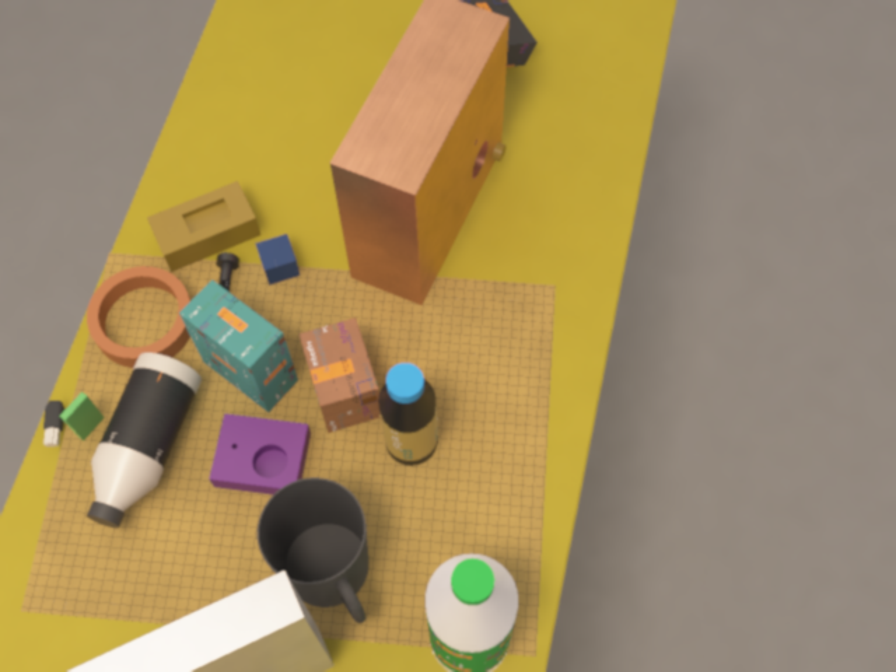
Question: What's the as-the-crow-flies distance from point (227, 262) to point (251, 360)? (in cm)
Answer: 17.8 cm.

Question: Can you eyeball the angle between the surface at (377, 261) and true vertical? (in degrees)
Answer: 0°.

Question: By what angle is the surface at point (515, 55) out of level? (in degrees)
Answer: 90°.

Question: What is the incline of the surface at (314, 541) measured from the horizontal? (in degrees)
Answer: 0°.

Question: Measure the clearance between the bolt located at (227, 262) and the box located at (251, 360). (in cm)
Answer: 2.2 cm.

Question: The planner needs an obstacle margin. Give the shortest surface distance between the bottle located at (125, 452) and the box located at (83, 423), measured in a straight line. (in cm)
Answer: 2.1 cm.

